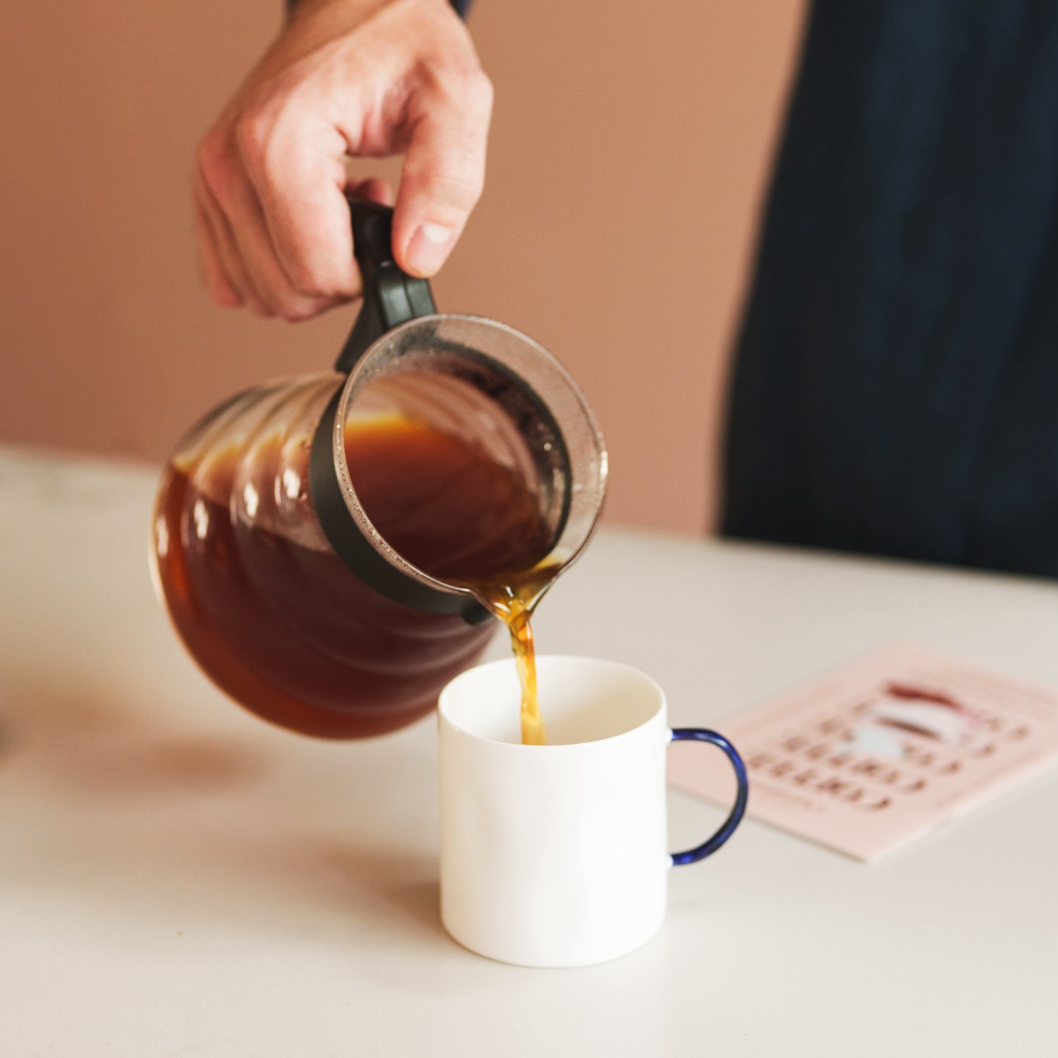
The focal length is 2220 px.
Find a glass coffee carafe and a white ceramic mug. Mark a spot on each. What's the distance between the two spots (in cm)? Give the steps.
Glass coffee carafe: at (373, 511), depth ≈ 79.9 cm
White ceramic mug: at (559, 812), depth ≈ 71.5 cm
Difference in the image plane ≈ 11.8 cm
Depth difference = 79.9 − 71.5 = 8.4 cm
Distance = √(difference in the image plane² + depth difference²) = √(11.8² + 8.4²) = 14.5 cm
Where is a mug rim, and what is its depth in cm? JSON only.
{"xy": [553, 747], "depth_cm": 70.9}
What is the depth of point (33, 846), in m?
0.81
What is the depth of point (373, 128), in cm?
89.2
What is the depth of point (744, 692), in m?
0.95
